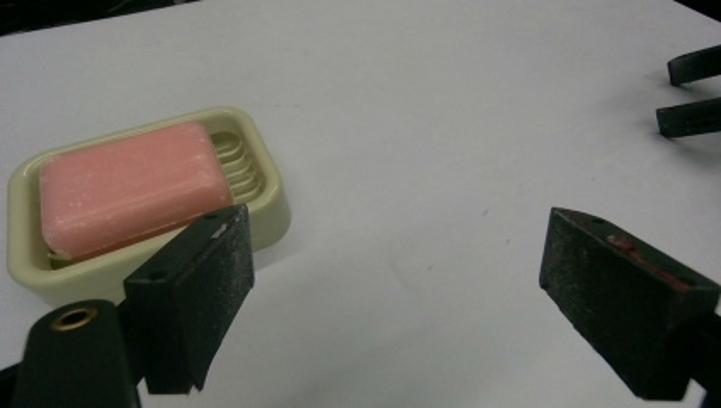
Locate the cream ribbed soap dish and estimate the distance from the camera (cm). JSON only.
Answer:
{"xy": [264, 191], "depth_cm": 18.6}

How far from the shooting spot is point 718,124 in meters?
0.250

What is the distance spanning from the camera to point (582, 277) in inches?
3.15

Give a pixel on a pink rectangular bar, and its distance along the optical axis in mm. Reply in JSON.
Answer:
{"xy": [131, 187], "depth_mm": 166}

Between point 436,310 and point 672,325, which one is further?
point 436,310

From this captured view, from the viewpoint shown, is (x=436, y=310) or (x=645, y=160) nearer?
(x=436, y=310)

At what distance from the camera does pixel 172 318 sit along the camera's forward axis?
0.209 feet

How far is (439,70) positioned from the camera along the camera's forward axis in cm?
31.1

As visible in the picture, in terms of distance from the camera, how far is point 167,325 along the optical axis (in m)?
0.064

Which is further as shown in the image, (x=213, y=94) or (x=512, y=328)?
(x=213, y=94)

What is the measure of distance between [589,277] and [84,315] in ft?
0.320

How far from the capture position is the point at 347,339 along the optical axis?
0.176 m

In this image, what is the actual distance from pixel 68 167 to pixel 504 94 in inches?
11.49

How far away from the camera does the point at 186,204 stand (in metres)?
0.170

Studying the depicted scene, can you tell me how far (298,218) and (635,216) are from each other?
21.1cm

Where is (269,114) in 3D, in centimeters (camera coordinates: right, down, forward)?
(-6.4, -6.4, 26.5)

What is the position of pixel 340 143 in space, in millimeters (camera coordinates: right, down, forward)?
(-12, -41, 252)

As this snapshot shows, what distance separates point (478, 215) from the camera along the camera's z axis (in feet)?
0.735

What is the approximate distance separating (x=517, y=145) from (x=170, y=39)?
29.4 cm
